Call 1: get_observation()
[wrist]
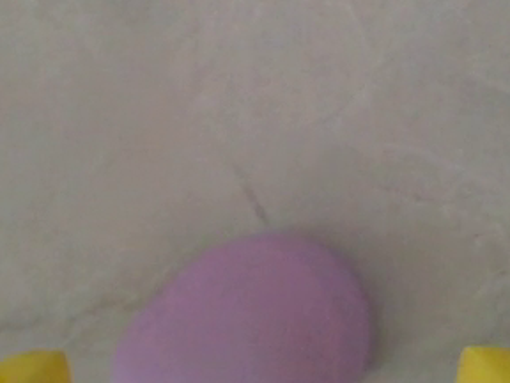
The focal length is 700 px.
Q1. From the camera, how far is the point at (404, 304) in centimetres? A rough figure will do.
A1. 15 cm

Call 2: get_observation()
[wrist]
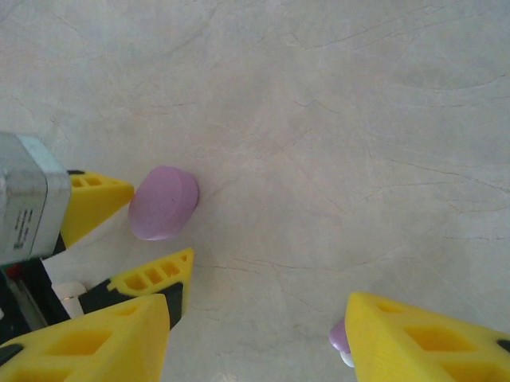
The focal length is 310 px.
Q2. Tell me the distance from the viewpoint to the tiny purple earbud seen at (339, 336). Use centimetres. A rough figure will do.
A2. 17 cm

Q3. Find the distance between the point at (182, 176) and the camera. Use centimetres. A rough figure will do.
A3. 23 cm

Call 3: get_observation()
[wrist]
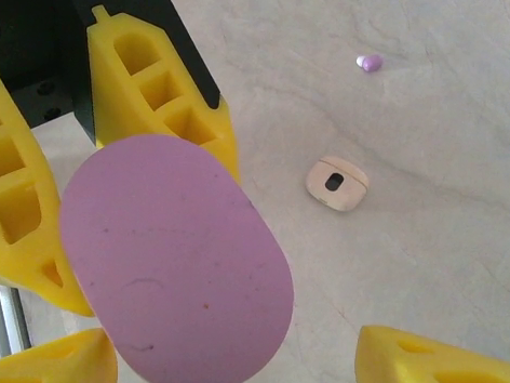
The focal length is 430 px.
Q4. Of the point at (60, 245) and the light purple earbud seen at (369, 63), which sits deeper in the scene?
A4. the light purple earbud seen at (369, 63)

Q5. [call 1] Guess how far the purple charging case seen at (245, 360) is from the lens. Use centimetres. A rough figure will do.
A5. 14 cm

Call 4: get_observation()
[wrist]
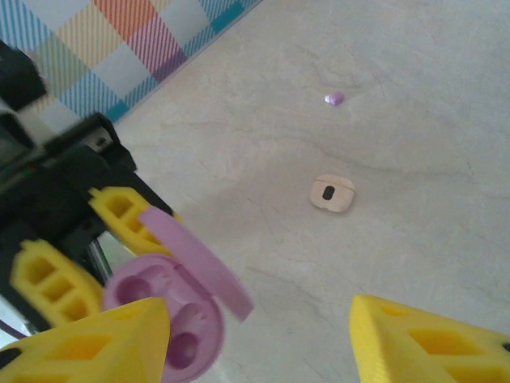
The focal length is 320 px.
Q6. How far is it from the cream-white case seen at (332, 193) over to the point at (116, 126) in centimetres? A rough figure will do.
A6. 47 cm

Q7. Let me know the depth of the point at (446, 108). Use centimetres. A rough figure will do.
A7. 41 cm

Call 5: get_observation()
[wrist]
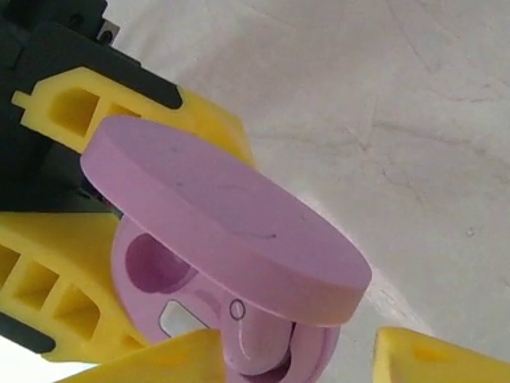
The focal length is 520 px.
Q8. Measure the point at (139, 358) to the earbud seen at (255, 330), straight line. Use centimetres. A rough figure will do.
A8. 3 cm

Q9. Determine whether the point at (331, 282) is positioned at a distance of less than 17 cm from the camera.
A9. yes

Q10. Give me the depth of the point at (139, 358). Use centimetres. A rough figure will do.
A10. 8 cm

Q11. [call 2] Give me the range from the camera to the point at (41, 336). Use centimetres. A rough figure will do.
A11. 7 cm

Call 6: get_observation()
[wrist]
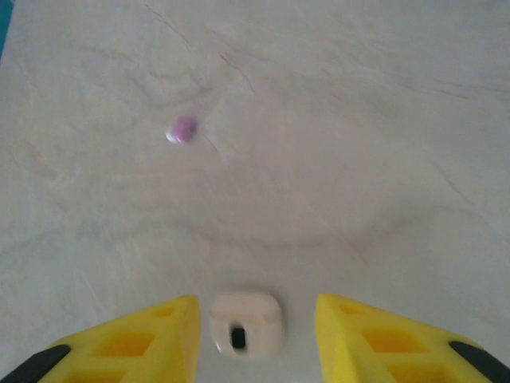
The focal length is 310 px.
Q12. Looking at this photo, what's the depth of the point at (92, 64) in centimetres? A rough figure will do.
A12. 32 cm

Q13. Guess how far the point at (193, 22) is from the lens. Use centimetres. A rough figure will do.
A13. 27 cm

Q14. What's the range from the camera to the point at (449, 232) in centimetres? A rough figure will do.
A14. 18 cm

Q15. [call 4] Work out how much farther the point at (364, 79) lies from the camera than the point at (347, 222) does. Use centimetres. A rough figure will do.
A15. 9 cm

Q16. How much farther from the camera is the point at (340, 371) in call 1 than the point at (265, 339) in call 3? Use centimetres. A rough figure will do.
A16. 4 cm

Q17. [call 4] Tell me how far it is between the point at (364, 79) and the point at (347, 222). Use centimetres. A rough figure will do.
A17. 23 cm

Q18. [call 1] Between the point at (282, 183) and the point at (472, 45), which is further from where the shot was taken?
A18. the point at (282, 183)

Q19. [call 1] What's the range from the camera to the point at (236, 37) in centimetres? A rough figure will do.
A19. 16 cm

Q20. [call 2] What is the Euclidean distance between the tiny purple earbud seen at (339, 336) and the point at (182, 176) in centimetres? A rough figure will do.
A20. 15 cm

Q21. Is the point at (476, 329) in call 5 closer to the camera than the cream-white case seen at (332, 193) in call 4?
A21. yes

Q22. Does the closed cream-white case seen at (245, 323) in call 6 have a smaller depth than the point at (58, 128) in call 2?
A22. yes

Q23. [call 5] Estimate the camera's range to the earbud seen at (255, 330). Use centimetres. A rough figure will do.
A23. 11 cm

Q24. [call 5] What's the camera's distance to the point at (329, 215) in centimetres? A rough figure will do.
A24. 37 cm

